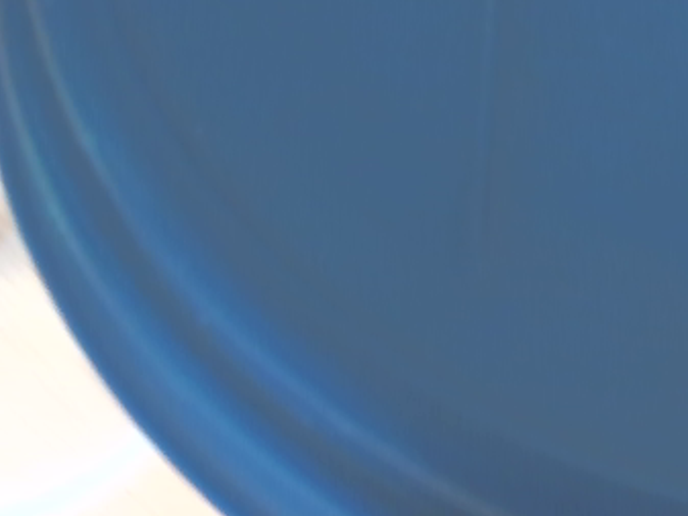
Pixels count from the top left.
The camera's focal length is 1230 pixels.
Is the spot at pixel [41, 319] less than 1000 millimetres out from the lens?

Yes

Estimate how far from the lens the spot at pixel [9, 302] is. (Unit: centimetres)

45.4 centimetres

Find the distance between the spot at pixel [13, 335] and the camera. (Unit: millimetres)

460 millimetres

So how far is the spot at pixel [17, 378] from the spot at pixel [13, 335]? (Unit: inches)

0.7 inches

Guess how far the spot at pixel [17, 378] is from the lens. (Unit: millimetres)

467 millimetres

